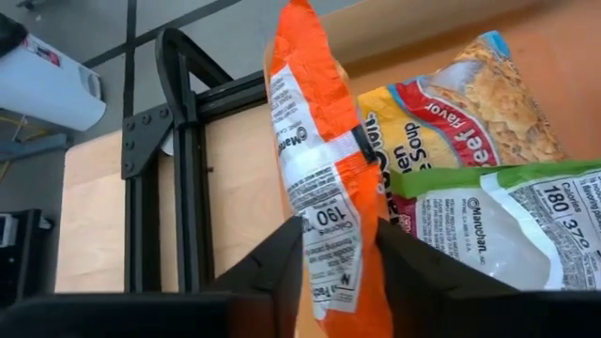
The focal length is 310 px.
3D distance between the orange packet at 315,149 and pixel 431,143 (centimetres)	8
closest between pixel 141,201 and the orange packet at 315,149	orange packet at 315,149
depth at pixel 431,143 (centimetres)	15
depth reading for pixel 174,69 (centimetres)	27
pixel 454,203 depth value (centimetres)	13
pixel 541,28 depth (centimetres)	19
